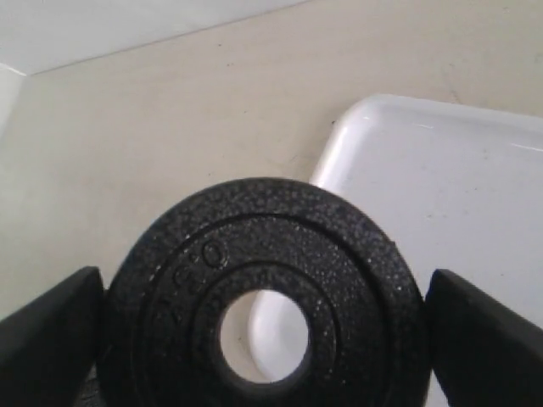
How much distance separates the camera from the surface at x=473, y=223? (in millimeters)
Looks like 222 mm.
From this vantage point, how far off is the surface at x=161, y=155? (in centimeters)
Depth: 45.6 cm.
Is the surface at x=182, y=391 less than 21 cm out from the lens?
yes
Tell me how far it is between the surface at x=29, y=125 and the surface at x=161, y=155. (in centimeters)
I'd say 49.6 cm.
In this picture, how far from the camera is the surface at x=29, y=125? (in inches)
The surface at x=29, y=125 sits about 31.7 in away.
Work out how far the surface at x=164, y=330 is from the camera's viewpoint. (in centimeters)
The depth is 10.4 cm.
